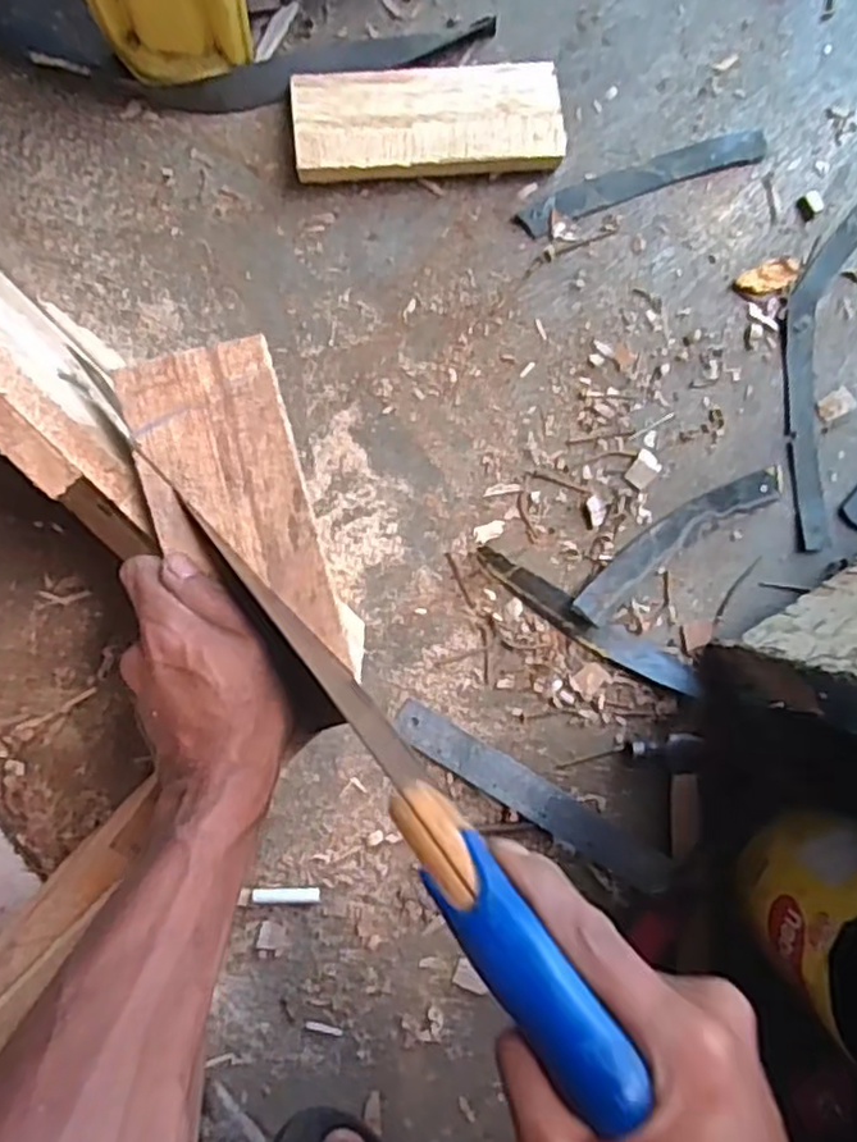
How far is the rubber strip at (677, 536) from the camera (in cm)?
71.9
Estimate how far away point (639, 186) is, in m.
0.699
